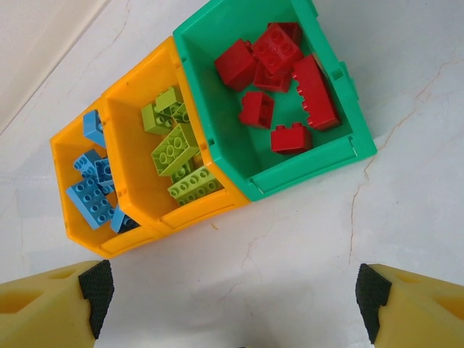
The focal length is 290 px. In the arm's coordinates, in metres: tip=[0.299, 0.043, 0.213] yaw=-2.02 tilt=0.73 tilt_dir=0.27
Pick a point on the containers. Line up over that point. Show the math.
Containers: pixel (312, 174)
Spot straight below the gripper: (342, 221)
Offset right in the image ≈ -0.019 m
Offset up in the image ≈ 0.043 m
Image right, in the arm's axes = (cos(yaw), sin(yaw)) = (cos(-2.02), sin(-2.02)) = (-0.434, -0.901)
Image up, in the arm's axes = (-sin(yaw), cos(yaw)) = (0.901, -0.434)
Move = offset right × image right + offset up × image up = -0.019 × (-0.434, -0.901) + 0.043 × (0.901, -0.434) = (0.047, -0.002) m
Goal = tip + move = (0.299, 0.043) + (0.047, -0.002) = (0.346, 0.041) m
Distance to move = √(0.047² + (-0.002)²) = 0.047 m
Lined up to begin with (within 0.02 m)? 0.047 ≥ 0.02, so no
